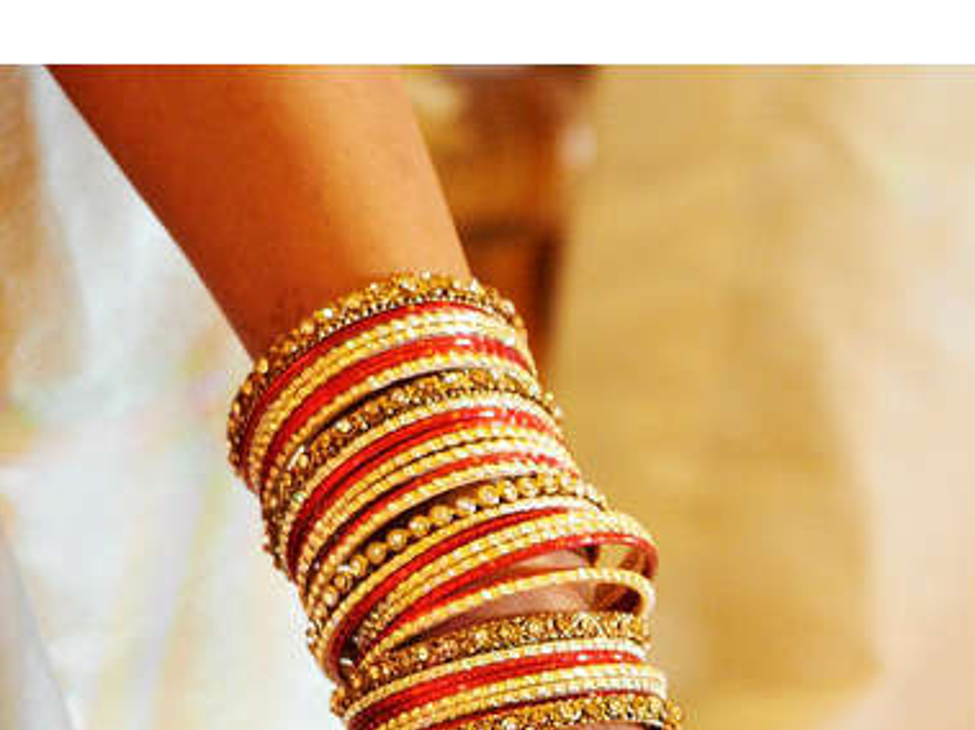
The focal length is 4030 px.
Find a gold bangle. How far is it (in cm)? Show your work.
Pixel: (461, 556)
Endpoints: (307, 613), (623, 515)
Apparent size = sqrt((623 - 307)^2 + (613 - 515)^2) = 331 px
Real size ≈ 6.4 cm
Distance from the camera = focal length * real size / apparent size = 4030 * 6.4 / 331 = 77.9 cm
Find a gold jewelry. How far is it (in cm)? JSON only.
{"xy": [515, 728], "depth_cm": 77.4}
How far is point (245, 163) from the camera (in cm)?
81.8
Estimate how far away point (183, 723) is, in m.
0.897
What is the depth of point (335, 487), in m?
0.795
